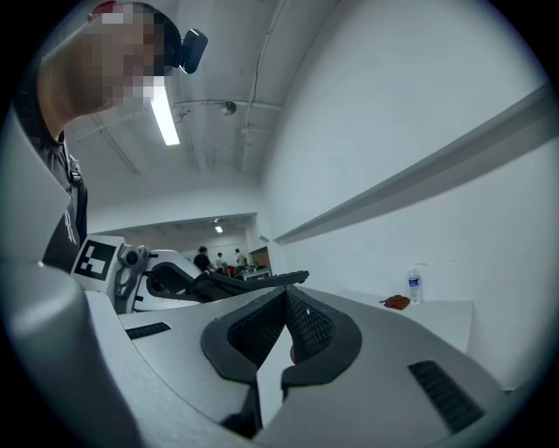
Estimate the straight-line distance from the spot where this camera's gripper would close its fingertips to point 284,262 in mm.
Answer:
2215

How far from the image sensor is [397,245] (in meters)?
0.576

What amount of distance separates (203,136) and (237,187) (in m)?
1.055

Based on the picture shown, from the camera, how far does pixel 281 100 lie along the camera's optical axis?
120.5cm

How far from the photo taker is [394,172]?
441 mm

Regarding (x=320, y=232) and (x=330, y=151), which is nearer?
(x=330, y=151)

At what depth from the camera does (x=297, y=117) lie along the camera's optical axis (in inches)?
40.93

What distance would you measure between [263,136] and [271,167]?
0.473m

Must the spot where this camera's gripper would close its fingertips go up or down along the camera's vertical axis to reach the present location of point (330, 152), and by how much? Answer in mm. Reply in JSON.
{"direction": "up", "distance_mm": 499}

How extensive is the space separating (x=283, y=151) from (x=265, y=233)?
4.532 ft

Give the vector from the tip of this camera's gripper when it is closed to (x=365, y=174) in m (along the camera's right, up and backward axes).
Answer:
(0.425, 0.287, -0.472)

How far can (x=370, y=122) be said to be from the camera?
478 millimetres

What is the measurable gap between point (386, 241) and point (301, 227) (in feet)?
2.827

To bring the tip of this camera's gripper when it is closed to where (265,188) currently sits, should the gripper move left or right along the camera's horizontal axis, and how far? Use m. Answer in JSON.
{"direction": "left", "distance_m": 0.268}

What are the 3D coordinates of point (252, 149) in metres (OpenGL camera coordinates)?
(-0.463, 1.146, -1.926)

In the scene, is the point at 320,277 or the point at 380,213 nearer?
the point at 380,213

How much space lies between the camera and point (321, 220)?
1165mm

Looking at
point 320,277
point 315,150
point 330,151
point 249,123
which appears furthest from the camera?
point 249,123

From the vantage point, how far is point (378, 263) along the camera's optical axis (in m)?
0.692

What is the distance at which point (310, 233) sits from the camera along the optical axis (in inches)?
53.76

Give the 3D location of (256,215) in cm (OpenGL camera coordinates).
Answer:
(-47.3, 10.5, -240.8)

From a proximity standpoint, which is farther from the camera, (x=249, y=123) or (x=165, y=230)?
(x=165, y=230)

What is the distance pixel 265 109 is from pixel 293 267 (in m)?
2.128

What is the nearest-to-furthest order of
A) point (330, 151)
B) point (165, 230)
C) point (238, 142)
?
point (330, 151)
point (238, 142)
point (165, 230)

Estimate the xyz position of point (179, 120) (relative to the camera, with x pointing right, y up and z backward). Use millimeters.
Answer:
(-1200, 1183, -1087)

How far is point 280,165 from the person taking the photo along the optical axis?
5.022 feet

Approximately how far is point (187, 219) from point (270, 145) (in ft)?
5.840
